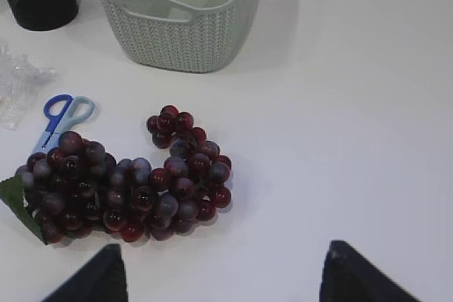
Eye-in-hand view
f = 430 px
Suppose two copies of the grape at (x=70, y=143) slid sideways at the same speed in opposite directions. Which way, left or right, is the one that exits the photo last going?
Right

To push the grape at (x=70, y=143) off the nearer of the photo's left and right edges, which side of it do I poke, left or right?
Right

